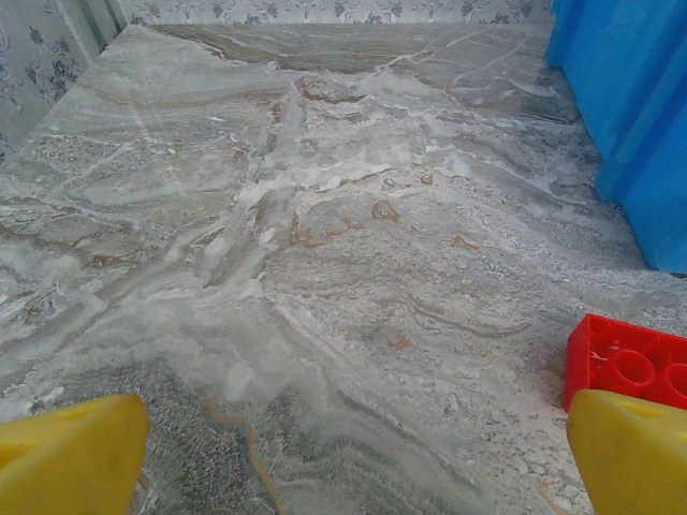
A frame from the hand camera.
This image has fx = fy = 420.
Distance from the jaw tips to the blue bin @ x=618, y=48 along the approach axis? (in centimetres) Leave out the unit. 16.4
how far is the blue bin @ x=618, y=48 off the gripper line vertically in the hand cam
(in centimetres) Leave out the unit. Use signs: + is up. 7.6
What's the left-right separation from the fingertips to the blue bin @ x=618, y=48? (in centimetres) Leave out the unit. Count right as positive. 13.1
